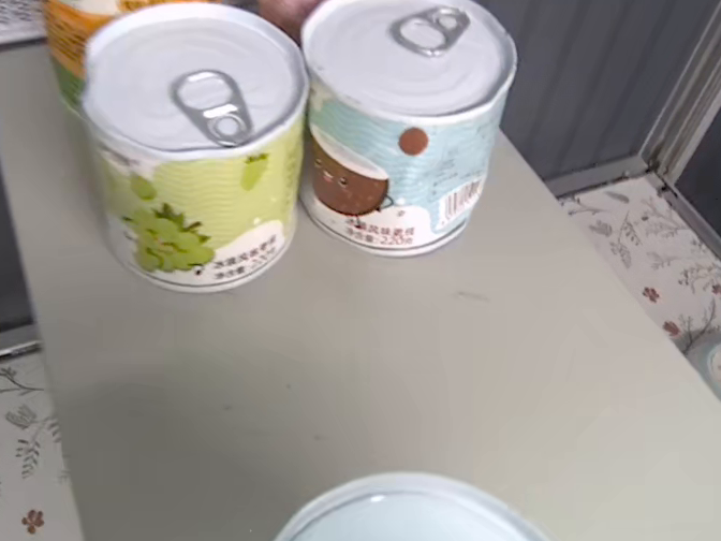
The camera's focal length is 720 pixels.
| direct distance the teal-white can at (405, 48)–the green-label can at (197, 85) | 3 inches |
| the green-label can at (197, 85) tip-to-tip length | 4 inches |
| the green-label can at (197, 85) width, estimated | 3 inches |
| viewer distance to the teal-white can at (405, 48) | 10 inches |
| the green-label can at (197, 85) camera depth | 9 inches |
